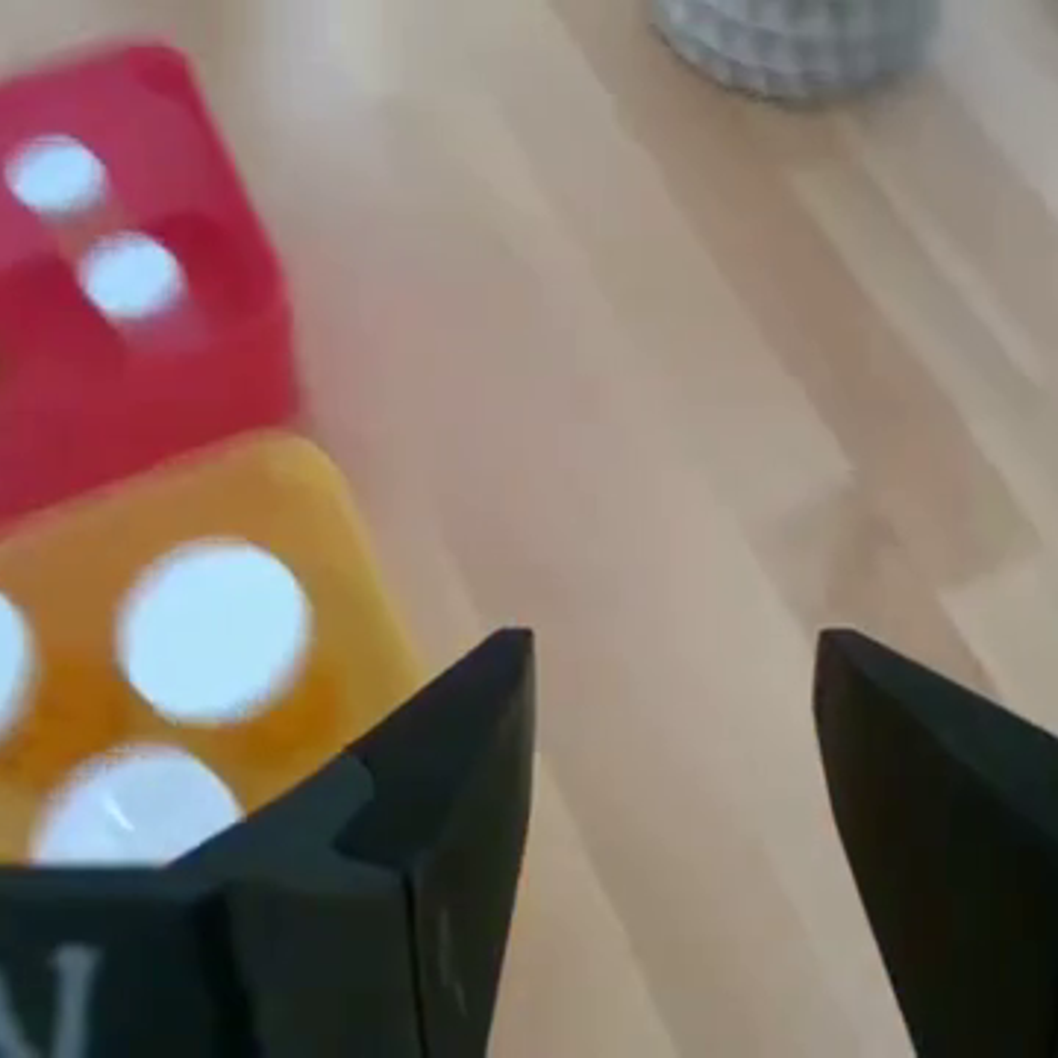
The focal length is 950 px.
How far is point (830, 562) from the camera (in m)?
0.32
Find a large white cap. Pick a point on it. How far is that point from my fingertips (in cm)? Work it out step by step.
Where the fingertips would meet: pixel (663, 687), depth: about 10.9 cm
Large white cap: pixel (142, 806), depth: about 20.8 cm
Forward = object depth - fingertip depth = 20.8 - 10.9 = 9.9 cm
Right of the fingertips: about -10.5 cm
Down from the fingertips: about 4.4 cm
Distance = sqrt(forward^2 + right^2 + down^2) = sqrt(9.9^2 + (-10.5)^2 + 4.4^2) = 15.1 cm
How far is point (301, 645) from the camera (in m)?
0.23
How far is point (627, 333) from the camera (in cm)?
35.6
